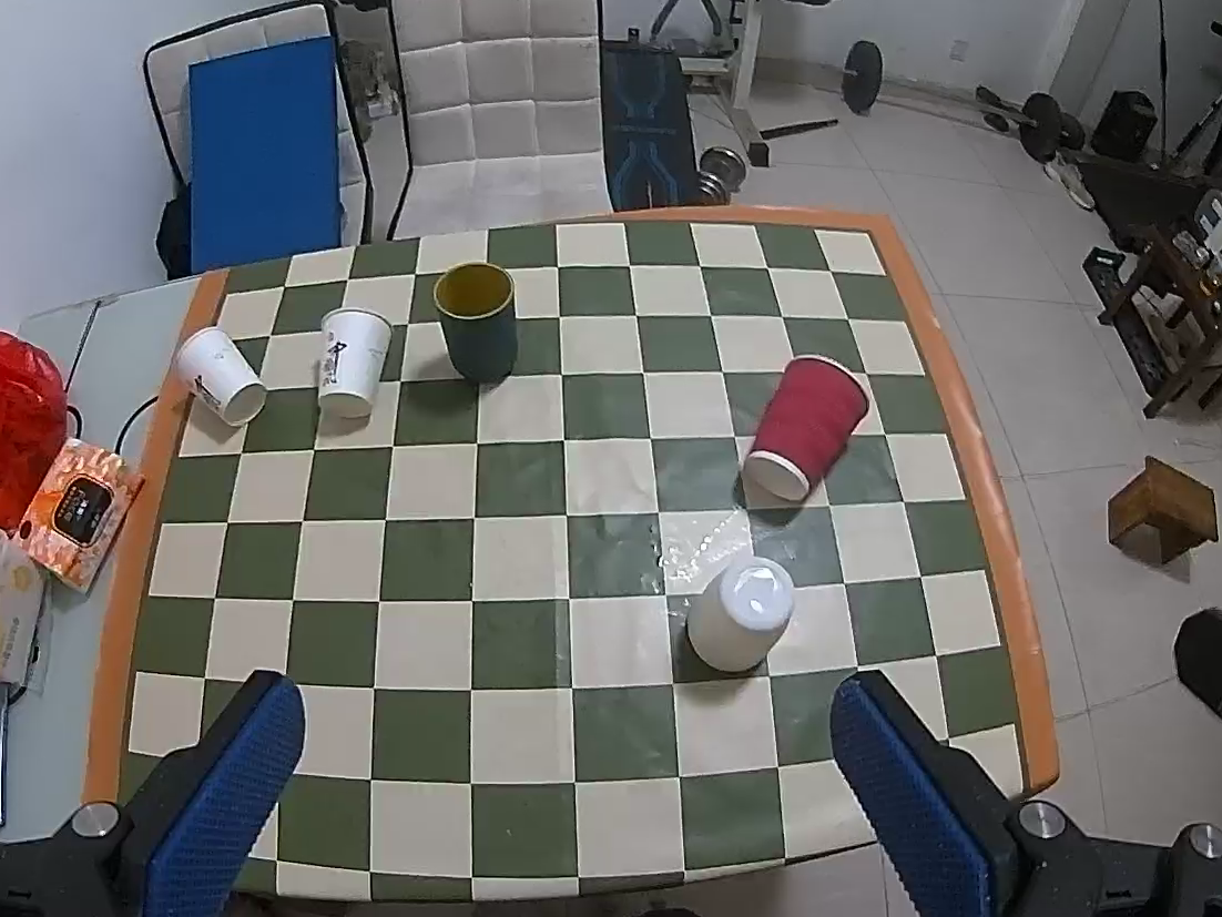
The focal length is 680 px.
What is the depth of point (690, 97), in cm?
213.3
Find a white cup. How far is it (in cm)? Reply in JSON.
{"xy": [737, 618], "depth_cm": 45.0}
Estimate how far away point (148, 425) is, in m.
0.639
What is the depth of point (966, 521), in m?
0.574
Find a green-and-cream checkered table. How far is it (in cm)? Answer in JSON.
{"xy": [449, 618], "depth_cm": 54.1}
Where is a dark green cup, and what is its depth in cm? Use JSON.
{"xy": [481, 319], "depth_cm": 56.0}
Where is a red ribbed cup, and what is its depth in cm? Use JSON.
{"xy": [810, 427], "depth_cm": 54.4}
